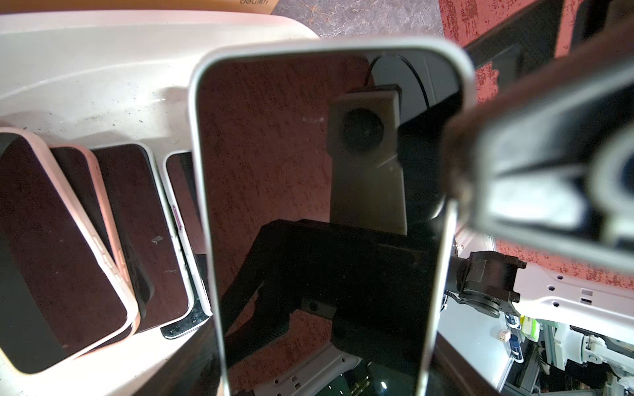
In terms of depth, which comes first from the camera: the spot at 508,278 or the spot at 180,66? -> Should be the spot at 180,66.
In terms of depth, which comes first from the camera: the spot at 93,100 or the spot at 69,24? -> Should be the spot at 69,24.
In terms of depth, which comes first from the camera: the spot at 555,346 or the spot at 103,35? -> Should be the spot at 103,35.
